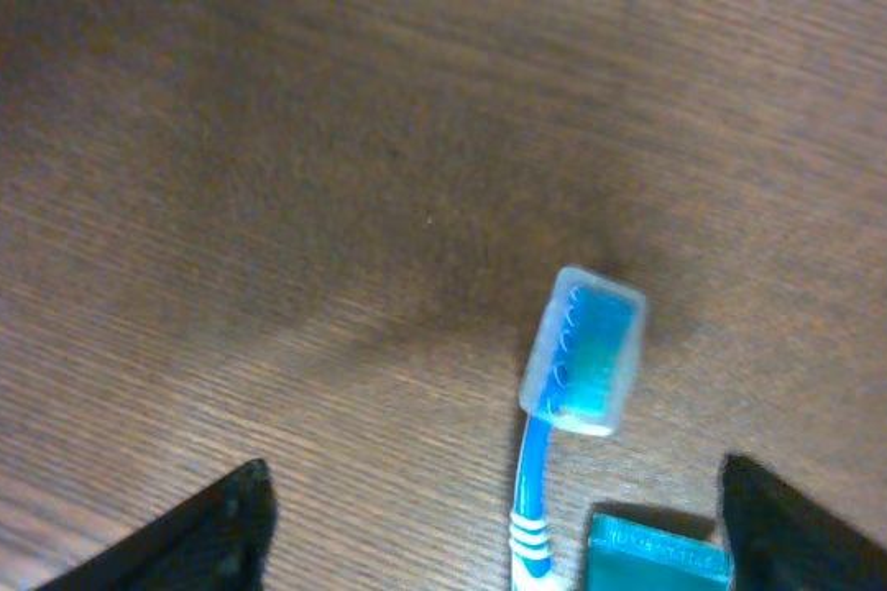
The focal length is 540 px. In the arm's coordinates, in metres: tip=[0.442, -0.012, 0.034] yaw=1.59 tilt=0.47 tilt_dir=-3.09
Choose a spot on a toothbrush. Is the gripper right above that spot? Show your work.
Toothbrush: at (580, 371)
Spot straight below the gripper: (486, 434)
Gap right in the image ≈ 0.022 m
Gap up in the image ≈ 0.019 m
Image right, in the arm's axes = (cos(yaw), sin(yaw)) = (cos(1.59), sin(1.59)) = (-0.019, 1.000)
Image up, in the arm's axes = (-sin(yaw), cos(yaw)) = (-1.000, -0.019)
Move = gap right × image right + gap up × image up = 0.022 × (-0.019, 1.000) + 0.019 × (-1.000, -0.019) = (-0.019, 0.022) m
Target = tip + move = (0.442, -0.012) + (-0.019, 0.022) = (0.423, 0.010) m
Length of the move = √((-0.019)² + 0.022²) = 0.029 m
Lined up (within 0.02 m)? 0.029 ≥ 0.02, so no
